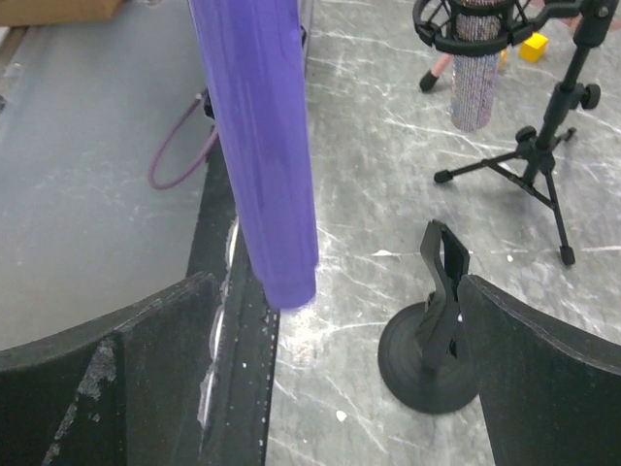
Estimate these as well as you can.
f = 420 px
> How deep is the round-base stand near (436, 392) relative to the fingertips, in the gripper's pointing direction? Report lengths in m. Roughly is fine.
~0.06 m
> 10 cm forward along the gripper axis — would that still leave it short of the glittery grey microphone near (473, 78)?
yes
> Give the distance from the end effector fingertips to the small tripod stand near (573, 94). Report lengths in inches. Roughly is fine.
~12 in
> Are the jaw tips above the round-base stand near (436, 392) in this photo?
yes
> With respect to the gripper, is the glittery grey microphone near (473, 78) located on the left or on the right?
right
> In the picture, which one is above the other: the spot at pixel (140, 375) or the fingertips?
the fingertips
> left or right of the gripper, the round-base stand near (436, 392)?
right
